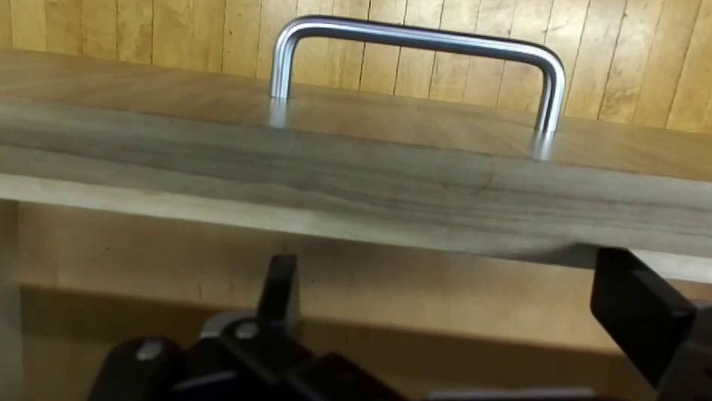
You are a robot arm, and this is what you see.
In this image, the depth of the spot at pixel (317,69) is roughly 927 mm.
Of the shiny metal bar handle seen at (417,37) and the spot at pixel (697,72), the one nearer the lens is the shiny metal bar handle seen at (417,37).
Of the spot at pixel (362,59) and the spot at pixel (621,324), the lower depth value goes to the spot at pixel (621,324).
The camera is separated from the spot at pixel (599,286) by 160 mm.
The straight-line distance between the shiny metal bar handle seen at (417,37) and the spot at pixel (599,286) is 121 mm.
From where the picture was taken, the spot at pixel (97,38) is about 909 mm away.
